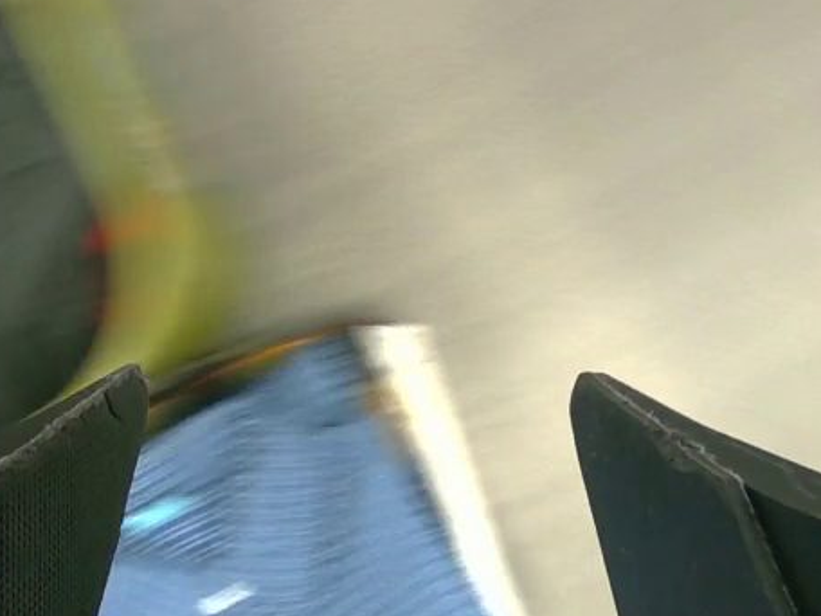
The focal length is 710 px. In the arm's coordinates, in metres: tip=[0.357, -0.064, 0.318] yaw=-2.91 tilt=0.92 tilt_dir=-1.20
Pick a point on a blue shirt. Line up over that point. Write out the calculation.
Blue shirt: at (308, 577)
Spot straight below the gripper: (461, 336)
Offset right in the image ~ -0.076 m
Offset up in the image ~ -0.125 m
Image right, in the arm's axes = (cos(yaw), sin(yaw)) = (cos(-2.91), sin(-2.91)) = (-0.973, -0.230)
Image up, in the arm's axes = (-sin(yaw), cos(yaw)) = (0.230, -0.973)
Move = offset right * image right + offset up * image up = -0.076 * (-0.973, -0.230) + (-0.125) * (0.230, -0.973) = (0.045, 0.139) m
New position = tip + move = (0.357, -0.064) + (0.045, 0.139) = (0.402, 0.075) m
Length of the move = sqrt(0.045**2 + 0.139**2) = 0.146 m
Lined up to begin with (within 0.02 m)? 0.146 >= 0.02, so no
